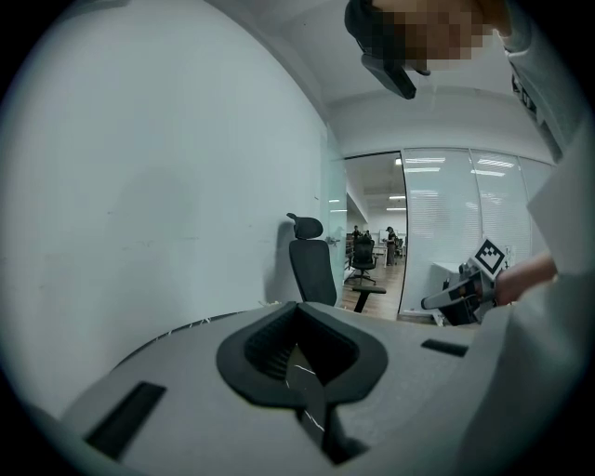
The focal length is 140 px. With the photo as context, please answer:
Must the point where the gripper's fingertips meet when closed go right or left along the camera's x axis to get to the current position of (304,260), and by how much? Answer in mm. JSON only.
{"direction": "right", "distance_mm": 38}

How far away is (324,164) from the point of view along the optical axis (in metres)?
1.43

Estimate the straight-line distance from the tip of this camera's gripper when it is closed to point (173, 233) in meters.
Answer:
0.50

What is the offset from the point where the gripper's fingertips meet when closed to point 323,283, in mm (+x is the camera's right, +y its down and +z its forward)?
(168, 254, 774)

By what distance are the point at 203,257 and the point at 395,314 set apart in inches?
95.45

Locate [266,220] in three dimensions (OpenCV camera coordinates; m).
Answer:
(-0.166, -0.086, 0.765)

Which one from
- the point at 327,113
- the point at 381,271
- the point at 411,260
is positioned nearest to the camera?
the point at 411,260

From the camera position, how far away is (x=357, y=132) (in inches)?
74.08

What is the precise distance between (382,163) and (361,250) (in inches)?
77.39

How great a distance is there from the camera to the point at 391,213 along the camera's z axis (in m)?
3.76

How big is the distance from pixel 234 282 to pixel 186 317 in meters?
0.25

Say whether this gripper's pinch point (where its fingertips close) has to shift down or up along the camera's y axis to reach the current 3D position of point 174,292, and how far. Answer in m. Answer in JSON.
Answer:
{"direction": "down", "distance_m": 0.139}

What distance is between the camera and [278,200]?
0.84m

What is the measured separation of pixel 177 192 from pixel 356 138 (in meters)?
2.51

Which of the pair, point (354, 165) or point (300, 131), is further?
point (354, 165)

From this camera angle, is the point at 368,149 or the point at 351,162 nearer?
the point at 368,149

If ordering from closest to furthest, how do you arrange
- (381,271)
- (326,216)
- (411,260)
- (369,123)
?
1. (326,216)
2. (411,260)
3. (369,123)
4. (381,271)

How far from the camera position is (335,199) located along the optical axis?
62.57 inches

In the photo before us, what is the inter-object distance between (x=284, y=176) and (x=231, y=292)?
0.75 m

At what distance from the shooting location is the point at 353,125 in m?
1.90

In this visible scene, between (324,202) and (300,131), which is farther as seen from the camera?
(324,202)

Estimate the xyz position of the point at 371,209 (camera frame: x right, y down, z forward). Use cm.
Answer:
(237.5, -84.2, 407.8)

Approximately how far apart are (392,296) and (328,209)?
7.218 ft

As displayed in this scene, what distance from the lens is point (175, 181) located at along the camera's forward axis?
1.210 feet

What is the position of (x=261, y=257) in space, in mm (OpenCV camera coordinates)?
(-186, 118, 740)

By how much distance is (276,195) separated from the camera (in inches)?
32.62

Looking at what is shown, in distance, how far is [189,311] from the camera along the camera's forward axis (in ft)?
1.33
